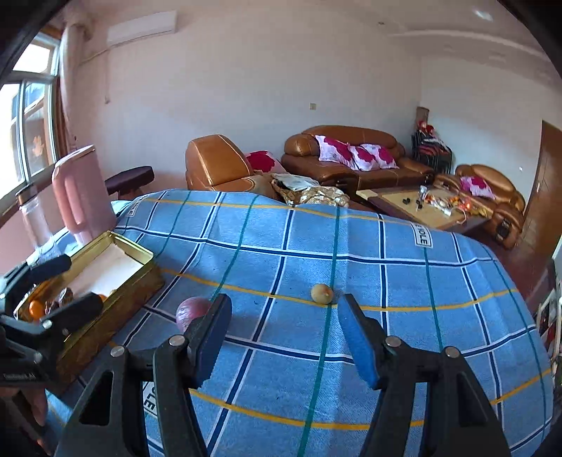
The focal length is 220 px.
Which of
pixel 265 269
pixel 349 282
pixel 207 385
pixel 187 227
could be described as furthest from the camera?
pixel 187 227

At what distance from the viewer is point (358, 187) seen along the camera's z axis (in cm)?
212.3

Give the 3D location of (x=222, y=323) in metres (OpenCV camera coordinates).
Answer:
(-0.031, 0.041, 0.100)

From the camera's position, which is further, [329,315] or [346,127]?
[346,127]

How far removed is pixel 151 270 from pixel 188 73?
246.9 centimetres

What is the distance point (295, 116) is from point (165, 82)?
1658mm

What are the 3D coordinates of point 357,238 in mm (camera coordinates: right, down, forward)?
(118, -6, 329)

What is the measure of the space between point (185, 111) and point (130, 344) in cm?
246.6

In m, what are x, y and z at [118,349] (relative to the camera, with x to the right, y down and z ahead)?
(-0.068, 0.045, 0.061)

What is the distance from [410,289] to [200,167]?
4.409 feet

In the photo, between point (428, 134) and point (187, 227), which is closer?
point (187, 227)

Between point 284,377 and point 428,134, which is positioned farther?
point 428,134

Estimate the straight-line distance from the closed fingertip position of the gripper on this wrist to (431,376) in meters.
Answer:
0.093

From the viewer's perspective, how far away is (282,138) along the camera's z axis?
2.525 metres

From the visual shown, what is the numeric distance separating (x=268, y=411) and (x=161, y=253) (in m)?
0.328

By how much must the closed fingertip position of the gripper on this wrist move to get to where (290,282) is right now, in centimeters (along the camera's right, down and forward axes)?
(0.9, 2.1, 17.8)

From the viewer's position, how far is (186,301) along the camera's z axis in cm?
22.0

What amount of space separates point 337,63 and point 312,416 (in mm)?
3401

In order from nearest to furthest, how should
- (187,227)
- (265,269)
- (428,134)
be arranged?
1. (265,269)
2. (187,227)
3. (428,134)

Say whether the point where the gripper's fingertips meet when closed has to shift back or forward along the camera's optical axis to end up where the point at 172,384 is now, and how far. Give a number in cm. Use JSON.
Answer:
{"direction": "back", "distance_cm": 7.7}

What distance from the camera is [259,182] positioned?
1.208m

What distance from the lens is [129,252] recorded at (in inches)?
13.21

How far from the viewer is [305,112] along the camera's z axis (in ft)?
8.021

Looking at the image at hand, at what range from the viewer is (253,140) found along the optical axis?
2398 millimetres

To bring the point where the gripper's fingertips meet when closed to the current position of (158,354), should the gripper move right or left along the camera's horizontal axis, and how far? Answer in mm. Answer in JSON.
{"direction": "left", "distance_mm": 49}

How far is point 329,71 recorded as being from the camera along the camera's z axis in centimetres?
220.7

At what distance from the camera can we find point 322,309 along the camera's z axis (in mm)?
267
